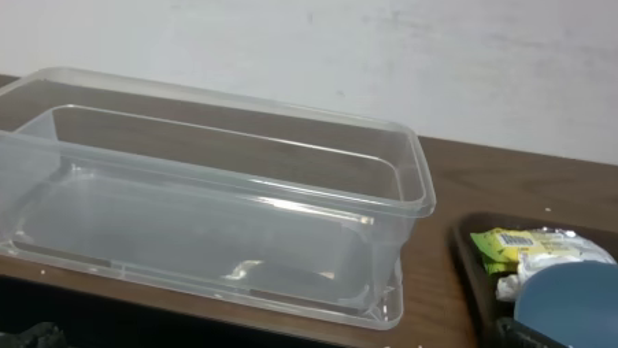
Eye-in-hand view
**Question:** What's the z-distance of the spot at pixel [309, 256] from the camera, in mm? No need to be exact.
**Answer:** 305 mm

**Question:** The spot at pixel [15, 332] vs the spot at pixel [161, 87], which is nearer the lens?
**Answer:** The spot at pixel [15, 332]

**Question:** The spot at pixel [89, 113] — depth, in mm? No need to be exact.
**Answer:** 383 mm

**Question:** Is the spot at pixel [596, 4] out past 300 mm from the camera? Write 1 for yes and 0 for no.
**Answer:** 1

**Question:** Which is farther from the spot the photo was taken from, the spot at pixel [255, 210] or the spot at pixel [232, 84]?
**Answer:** The spot at pixel [232, 84]

